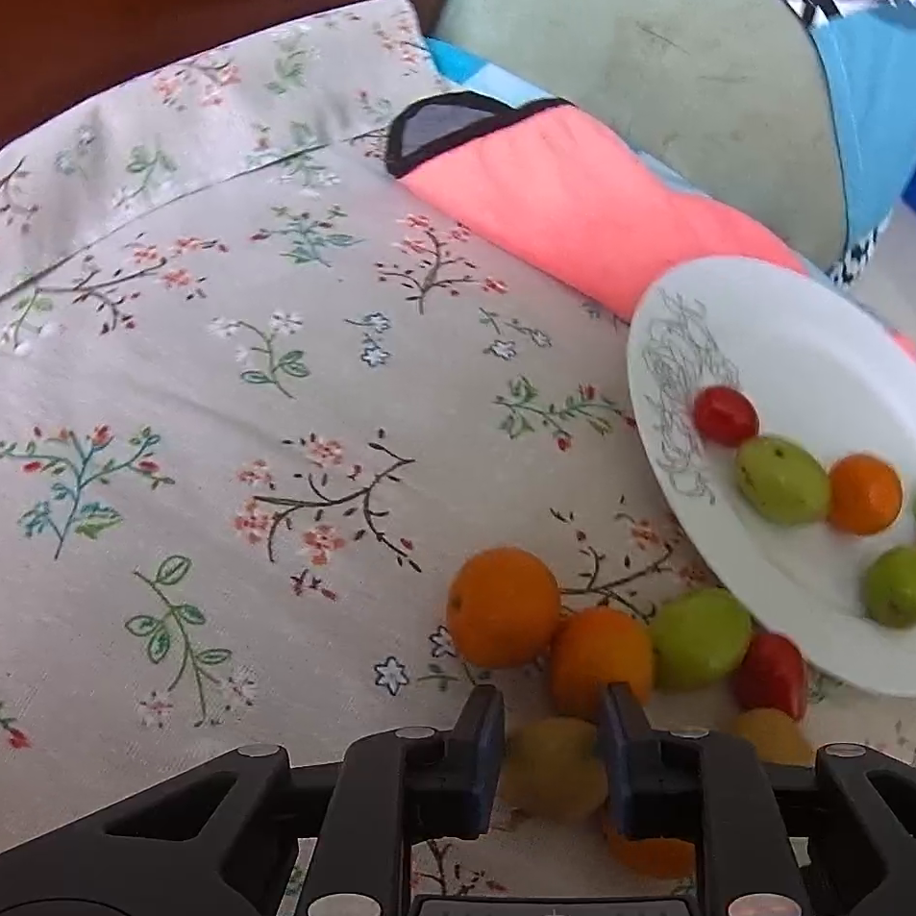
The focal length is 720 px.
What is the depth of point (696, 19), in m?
0.335
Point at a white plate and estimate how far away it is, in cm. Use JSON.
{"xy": [825, 379], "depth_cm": 30.6}
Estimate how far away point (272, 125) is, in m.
0.257
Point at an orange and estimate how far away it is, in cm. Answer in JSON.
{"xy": [505, 596], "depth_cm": 17.5}
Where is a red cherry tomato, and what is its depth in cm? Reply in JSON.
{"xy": [724, 414], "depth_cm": 24.3}
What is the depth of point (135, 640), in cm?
15.6
